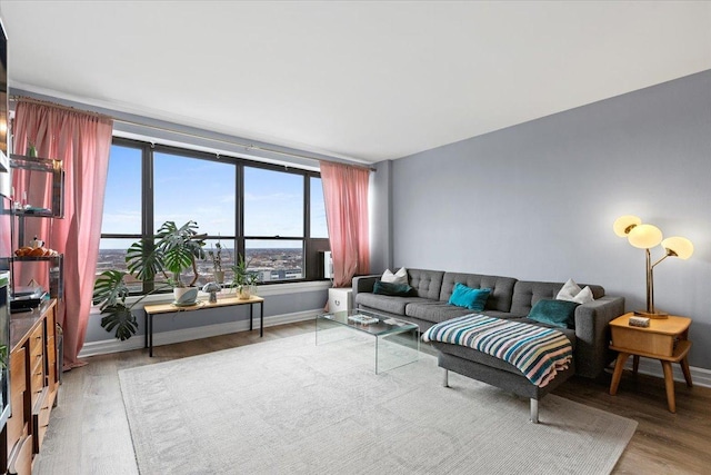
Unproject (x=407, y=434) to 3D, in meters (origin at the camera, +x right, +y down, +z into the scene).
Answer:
(0.31, 1.19, 2.04)

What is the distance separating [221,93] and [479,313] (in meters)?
3.36

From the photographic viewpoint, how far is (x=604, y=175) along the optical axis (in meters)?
3.28

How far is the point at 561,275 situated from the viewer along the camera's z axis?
140 inches

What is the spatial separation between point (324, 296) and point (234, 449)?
3408mm

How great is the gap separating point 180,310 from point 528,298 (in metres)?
3.69

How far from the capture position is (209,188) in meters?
4.45

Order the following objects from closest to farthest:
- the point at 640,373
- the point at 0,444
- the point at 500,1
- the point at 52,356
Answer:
the point at 0,444 < the point at 500,1 < the point at 52,356 < the point at 640,373

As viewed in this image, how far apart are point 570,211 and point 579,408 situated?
1.98 metres

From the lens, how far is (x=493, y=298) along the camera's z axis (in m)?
3.79

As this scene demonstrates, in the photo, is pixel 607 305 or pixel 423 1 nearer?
pixel 423 1

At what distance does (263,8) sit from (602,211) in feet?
11.2

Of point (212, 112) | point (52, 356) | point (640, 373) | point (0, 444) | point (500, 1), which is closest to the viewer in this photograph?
point (0, 444)

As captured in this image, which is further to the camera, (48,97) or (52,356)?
(48,97)

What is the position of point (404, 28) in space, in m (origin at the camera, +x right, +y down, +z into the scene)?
(0.32, -1.37, 2.21)

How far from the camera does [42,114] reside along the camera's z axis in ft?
9.90

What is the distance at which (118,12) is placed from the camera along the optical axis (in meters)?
2.07

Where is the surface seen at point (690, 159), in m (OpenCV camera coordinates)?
(2.81, -0.65, 2.82)

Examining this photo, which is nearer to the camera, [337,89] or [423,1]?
[423,1]

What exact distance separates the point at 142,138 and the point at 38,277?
5.58 feet

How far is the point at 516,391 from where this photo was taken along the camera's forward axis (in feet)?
7.41

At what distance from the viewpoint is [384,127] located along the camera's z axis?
4.04 metres

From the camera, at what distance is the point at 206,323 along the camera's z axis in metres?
4.15
